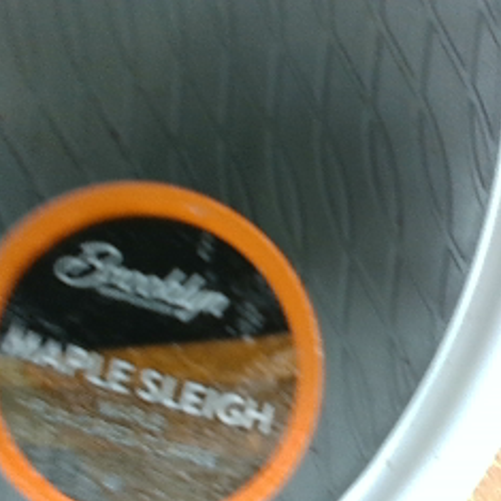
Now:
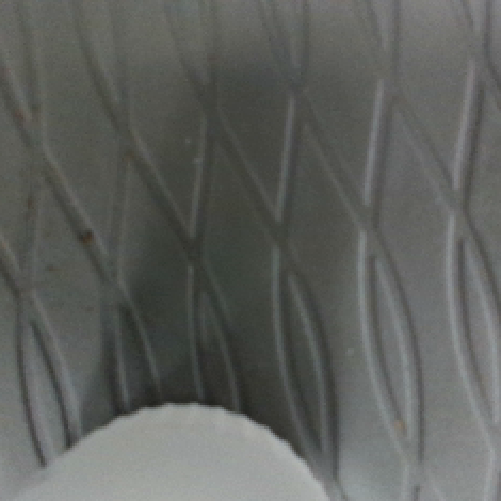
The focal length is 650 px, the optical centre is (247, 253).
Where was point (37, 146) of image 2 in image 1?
[90, 86]
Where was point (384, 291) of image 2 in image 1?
[284, 166]
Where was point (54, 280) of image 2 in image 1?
[100, 161]
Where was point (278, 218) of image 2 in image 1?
[224, 125]
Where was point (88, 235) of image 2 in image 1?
[115, 132]
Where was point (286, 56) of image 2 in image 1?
[226, 35]
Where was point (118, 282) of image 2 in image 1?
[135, 162]
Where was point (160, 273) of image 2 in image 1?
[159, 157]
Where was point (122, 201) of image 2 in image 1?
[137, 116]
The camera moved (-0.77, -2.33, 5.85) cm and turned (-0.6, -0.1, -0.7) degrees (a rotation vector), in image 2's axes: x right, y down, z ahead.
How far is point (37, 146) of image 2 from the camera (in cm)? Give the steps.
Match in image 1: (90, 86)
Lens distortion: small
Corrected for the turn = (90, 86) rotated by (0.6, 0.1, 0.7) degrees = (93, 77)
Parallax in y = 77 - 146 = -69 px
Pixels from centre = 77 - 253 = -176 px
Depth = (focal length × move down - pixels from centre × move ahead) / parallax = (650 × (-2.33) - (-176) × 5.85) / (-69) = (-1514.5 - (-1029.6)) / (-69) = -484.9 / (-69) = 7.0 cm
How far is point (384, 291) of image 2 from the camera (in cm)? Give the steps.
Match in image 1: (284, 166)
Lens distortion: small
Corrected for the turn = (284, 166) rotated by (0.6, 0.1, 0.7) degrees = (286, 160)
Parallax in y = 160 - 291 = -131 px
Pixels from centre = 160 - 253 = -93 px
Depth = (focal length × move down - pixels from centre × move ahead) / parallax = (650 × (-2.33) - (-93) × 5.85) / (-131) = (-1514.5 - (-544.05)) / (-131) = -970.45 / (-131) = 7.4 cm
